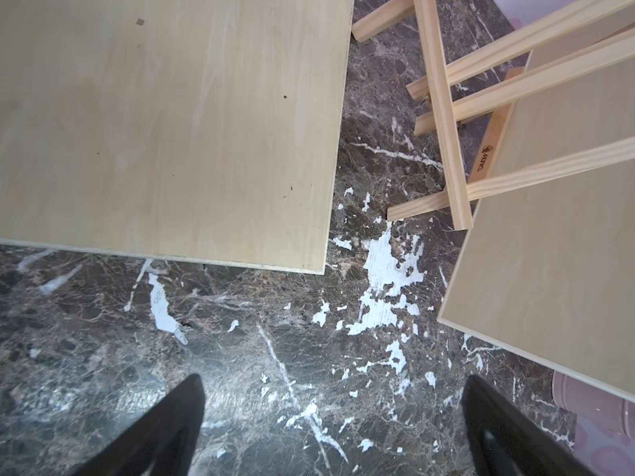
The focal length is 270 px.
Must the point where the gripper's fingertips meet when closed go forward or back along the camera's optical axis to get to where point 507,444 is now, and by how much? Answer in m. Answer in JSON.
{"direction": "back", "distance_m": 0.024}

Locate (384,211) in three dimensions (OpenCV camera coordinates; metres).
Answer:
(0.077, -0.028, 0.297)

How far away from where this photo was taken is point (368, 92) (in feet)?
0.94

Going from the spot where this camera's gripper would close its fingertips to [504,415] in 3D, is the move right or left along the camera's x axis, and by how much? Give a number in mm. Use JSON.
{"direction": "right", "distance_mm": 47}

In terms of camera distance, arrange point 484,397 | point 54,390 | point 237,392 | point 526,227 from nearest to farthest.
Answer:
point 484,397, point 54,390, point 237,392, point 526,227

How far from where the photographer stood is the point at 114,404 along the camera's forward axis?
0.19m

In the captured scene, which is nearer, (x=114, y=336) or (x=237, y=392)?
(x=114, y=336)

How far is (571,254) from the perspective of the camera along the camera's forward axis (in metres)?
0.23

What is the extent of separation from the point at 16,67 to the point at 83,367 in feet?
0.56

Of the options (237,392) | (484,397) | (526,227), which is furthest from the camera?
(526,227)

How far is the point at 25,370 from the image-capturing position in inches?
6.57

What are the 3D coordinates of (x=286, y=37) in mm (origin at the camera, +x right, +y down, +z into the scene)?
(-26, -165, 236)

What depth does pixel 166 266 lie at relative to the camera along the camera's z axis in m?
0.20

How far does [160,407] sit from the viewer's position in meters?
0.08

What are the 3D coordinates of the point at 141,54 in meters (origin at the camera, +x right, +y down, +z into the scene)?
(-0.118, -0.116, 0.187)

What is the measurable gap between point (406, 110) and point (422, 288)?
0.20 meters

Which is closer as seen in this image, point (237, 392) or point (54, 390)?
point (54, 390)

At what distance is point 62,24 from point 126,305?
0.17 metres

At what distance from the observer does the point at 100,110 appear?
0.18 metres

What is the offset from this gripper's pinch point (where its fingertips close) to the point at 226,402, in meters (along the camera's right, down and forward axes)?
(-0.077, 0.073, 0.122)

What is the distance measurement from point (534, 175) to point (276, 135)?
0.700 feet

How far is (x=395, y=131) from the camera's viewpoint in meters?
0.31

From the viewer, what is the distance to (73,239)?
171mm

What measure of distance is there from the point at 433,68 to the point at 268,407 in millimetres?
304

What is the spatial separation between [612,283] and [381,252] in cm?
19.2

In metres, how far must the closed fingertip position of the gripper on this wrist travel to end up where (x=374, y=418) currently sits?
0.24

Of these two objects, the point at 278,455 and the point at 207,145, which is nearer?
the point at 207,145
